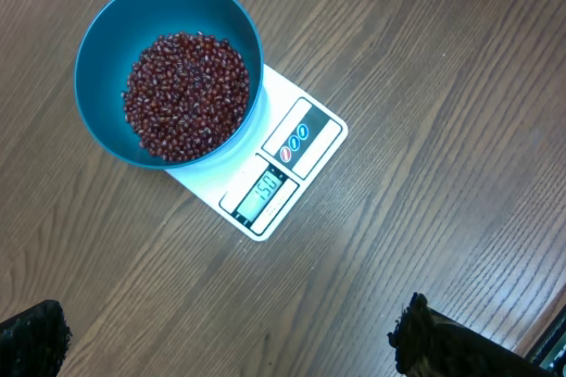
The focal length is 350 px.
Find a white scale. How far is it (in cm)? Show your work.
Location: (251, 180)
Edges: (214, 209), (305, 92)
Apparent span = √((305 - 214)² + (209 - 92)²) = 148 px
True span ≈ 15.2 cm
Depth = focal length · true span / apparent span = 350 · 15.2 / 148 = 35.9 cm
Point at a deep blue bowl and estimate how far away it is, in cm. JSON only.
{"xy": [125, 28], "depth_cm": 33.5}
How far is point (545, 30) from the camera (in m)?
0.350
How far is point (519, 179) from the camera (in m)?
0.344
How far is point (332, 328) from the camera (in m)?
0.360
